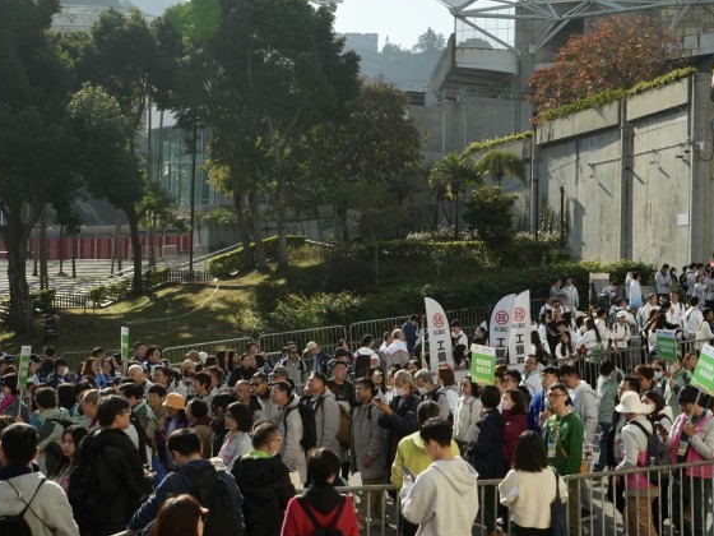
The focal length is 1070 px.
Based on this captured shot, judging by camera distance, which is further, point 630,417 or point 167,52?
point 167,52

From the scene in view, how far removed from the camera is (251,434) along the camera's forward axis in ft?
27.2

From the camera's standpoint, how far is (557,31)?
67.6 meters

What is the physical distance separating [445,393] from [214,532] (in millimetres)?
5566

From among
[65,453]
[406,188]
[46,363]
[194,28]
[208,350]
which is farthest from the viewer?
[406,188]

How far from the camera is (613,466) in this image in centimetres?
1166

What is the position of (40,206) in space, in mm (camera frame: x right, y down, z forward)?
(-10848, -2115, 37036)

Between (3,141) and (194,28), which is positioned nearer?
(3,141)

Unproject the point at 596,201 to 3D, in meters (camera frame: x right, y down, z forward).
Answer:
(7.73, -2.16, 34.64)

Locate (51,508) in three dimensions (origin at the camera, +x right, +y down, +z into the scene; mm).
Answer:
(-1676, 1320, 5920)

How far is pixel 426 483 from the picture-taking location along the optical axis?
22.9 feet

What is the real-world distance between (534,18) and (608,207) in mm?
34945

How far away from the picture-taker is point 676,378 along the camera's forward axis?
13495 mm

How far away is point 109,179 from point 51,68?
16.6 feet

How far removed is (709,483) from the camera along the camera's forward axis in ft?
30.9

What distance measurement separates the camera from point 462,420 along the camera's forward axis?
11.4 meters

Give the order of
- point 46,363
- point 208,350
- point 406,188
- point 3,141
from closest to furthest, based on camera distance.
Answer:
1. point 46,363
2. point 208,350
3. point 3,141
4. point 406,188

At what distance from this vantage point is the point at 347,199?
150 ft

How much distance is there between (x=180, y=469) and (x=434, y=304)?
33.3 ft

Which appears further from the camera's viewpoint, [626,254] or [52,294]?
[52,294]

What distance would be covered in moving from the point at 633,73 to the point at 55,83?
23.6 metres

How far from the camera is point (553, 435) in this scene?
9.88m

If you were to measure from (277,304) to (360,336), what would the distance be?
9419 millimetres
